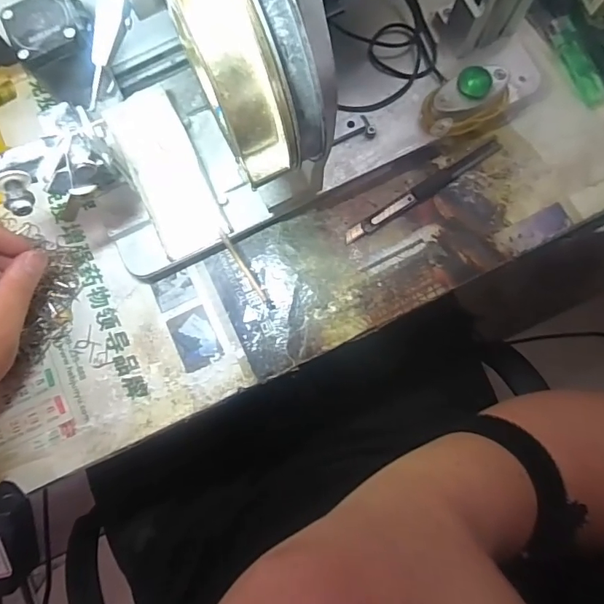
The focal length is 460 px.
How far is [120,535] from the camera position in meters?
0.480

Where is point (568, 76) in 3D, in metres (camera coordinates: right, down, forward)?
(0.209, -0.177, 0.368)

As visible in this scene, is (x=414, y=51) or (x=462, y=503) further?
(x=414, y=51)

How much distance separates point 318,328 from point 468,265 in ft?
0.405

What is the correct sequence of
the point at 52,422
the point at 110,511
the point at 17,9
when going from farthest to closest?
1. the point at 110,511
2. the point at 52,422
3. the point at 17,9

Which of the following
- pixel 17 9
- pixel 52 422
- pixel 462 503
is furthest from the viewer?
pixel 52 422

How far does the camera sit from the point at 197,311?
0.352m

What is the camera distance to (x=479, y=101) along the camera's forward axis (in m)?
0.329

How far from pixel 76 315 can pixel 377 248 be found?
0.800ft

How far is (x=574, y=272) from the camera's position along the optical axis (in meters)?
1.088

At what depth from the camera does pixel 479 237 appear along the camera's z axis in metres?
0.354

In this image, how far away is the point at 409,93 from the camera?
1.175 ft

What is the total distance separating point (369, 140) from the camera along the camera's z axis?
352mm

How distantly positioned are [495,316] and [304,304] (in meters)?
0.909

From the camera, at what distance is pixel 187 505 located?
1.554 feet

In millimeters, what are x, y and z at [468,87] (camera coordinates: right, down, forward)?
(116, -150, 324)

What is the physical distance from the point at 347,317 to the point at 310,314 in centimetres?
2.9

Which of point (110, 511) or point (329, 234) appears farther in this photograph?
point (110, 511)

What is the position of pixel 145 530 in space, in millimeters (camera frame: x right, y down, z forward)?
(-165, 239, 470)

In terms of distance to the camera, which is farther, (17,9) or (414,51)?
(414,51)

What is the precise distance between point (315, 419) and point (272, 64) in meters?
0.380

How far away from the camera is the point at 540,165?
356 mm

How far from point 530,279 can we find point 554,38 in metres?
0.830
